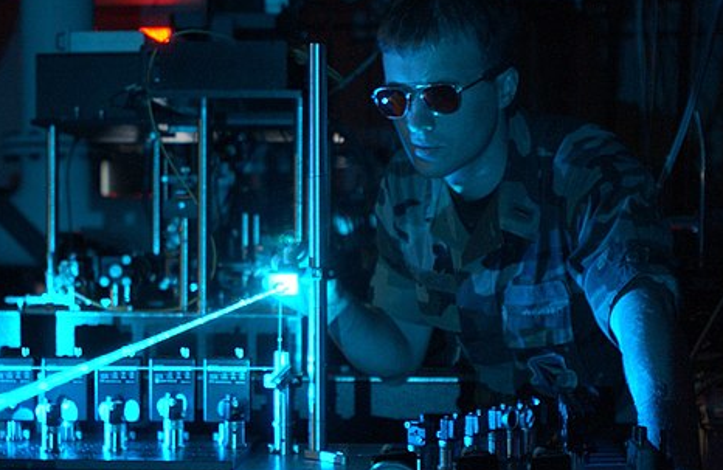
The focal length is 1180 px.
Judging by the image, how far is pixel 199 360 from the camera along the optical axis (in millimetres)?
2509

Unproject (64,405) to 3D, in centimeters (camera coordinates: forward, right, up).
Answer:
(239, -61, -35)

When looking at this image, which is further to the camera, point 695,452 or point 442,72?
point 442,72

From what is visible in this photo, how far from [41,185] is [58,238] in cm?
256

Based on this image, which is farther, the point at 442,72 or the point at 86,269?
the point at 86,269

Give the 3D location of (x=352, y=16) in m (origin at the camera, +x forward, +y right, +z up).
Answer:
(7.23, -0.05, 1.33)

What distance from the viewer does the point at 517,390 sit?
275 cm

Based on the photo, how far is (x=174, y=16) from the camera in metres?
4.23

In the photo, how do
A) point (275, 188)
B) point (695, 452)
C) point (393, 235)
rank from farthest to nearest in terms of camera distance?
point (275, 188), point (393, 235), point (695, 452)

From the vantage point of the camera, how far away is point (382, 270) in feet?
9.78

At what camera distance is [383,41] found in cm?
247

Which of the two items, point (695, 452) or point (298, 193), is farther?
point (298, 193)

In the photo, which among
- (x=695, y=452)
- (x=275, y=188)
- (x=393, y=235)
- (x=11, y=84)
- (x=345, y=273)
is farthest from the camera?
(x=11, y=84)

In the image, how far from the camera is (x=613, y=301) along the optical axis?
236 centimetres

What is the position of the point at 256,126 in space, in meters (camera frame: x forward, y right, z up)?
(4.38, -0.39, 0.40)

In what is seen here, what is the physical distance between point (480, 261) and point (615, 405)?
0.45 metres

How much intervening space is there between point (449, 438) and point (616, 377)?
2.84 feet

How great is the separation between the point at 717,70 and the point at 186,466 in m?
5.24

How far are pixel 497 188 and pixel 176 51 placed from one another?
107cm

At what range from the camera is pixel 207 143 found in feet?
11.0

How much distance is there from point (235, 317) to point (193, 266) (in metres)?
0.51

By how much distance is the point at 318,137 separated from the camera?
2.56 metres

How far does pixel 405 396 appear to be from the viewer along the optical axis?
271 centimetres
